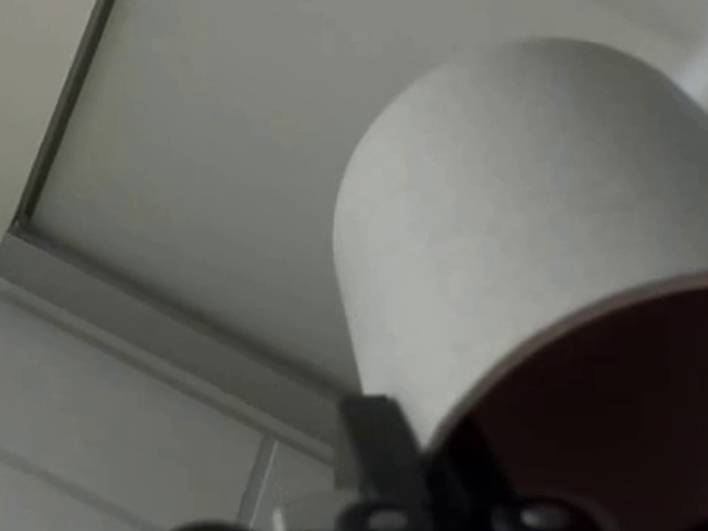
* **estimated depth of the spot at pixel (x=322, y=92):** 1.5 m
* **depth of the spot at pixel (x=301, y=232):** 1.6 m
* **depth at the spot at pixel (x=189, y=365):** 1.7 m
